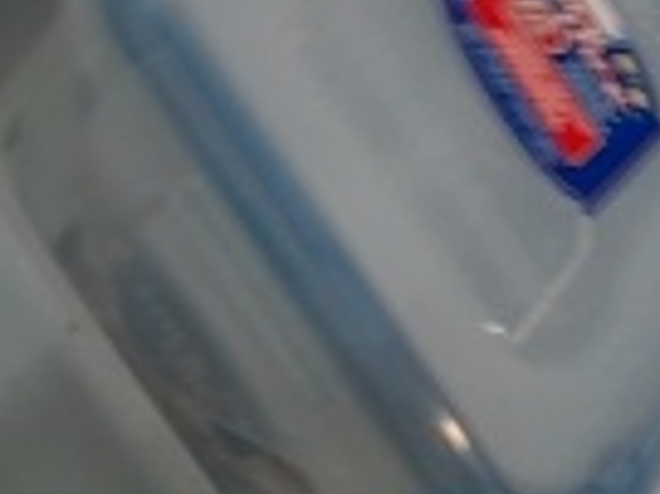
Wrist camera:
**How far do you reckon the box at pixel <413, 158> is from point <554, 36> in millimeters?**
Roughly 38 mm

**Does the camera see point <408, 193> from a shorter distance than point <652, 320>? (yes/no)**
Yes

